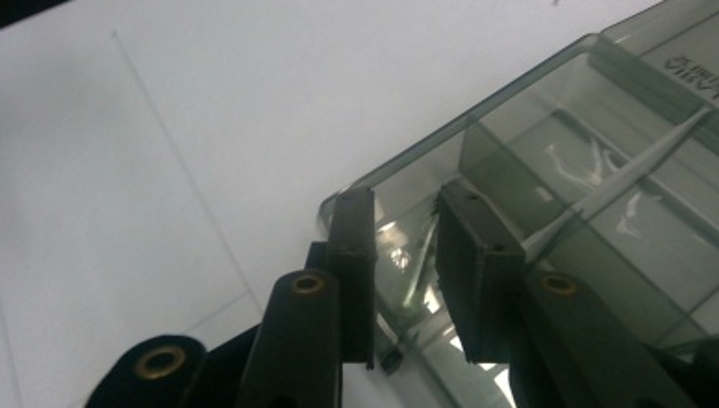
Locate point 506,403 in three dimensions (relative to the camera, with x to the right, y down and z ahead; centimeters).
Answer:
(5.0, 6.8, 13.6)

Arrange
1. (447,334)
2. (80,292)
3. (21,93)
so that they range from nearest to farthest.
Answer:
(447,334), (80,292), (21,93)

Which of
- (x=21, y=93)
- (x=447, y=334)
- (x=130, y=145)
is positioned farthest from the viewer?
(x=21, y=93)

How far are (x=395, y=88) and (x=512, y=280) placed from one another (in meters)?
0.149

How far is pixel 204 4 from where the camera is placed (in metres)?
0.249

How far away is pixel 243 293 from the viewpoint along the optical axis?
0.163 metres

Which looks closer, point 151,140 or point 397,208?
point 397,208

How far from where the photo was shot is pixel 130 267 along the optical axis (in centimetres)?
17.3

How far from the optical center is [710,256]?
0.492 feet

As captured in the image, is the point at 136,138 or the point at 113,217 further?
the point at 136,138

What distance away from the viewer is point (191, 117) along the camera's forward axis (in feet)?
0.684

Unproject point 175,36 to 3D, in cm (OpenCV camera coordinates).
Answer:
(-10.9, -9.9, 23.9)

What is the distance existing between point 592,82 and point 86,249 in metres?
0.244

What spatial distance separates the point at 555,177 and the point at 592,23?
0.335 ft

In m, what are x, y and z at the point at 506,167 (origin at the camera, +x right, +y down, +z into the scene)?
(0.052, -0.013, 0.142)

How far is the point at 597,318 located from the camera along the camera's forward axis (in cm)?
6.3

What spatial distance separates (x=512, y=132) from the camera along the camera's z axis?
178 mm

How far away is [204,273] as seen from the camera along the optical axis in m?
0.168

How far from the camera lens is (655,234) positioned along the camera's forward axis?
0.156 meters

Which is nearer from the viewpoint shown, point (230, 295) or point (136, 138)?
point (230, 295)

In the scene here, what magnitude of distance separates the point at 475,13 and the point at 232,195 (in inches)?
6.46

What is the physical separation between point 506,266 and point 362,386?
0.297 feet

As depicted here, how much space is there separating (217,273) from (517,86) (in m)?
0.142
